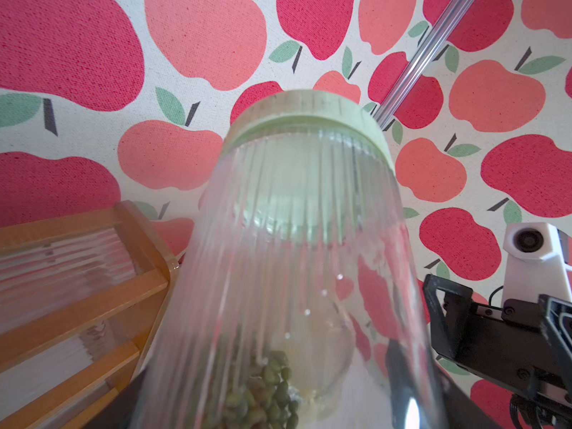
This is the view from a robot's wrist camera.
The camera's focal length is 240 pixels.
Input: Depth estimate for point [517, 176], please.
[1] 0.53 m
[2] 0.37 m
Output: [1]
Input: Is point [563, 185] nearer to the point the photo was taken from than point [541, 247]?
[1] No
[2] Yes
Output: [1]
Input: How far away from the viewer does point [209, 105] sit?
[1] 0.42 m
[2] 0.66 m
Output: [1]
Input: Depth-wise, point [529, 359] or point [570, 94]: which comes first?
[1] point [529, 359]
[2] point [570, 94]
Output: [1]
